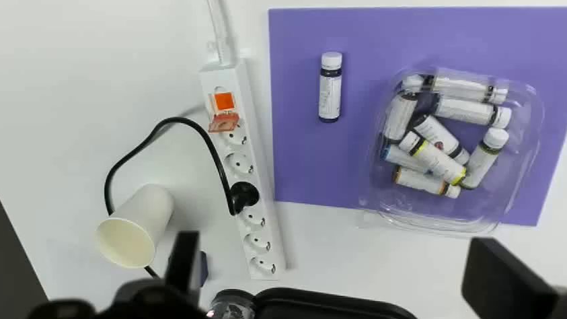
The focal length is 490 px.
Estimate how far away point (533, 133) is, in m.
0.547
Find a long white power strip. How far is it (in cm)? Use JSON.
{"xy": [227, 87], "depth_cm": 58.1}
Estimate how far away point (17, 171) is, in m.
0.803
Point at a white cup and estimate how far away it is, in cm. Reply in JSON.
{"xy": [130, 231], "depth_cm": 70.1}
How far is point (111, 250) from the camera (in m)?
0.728
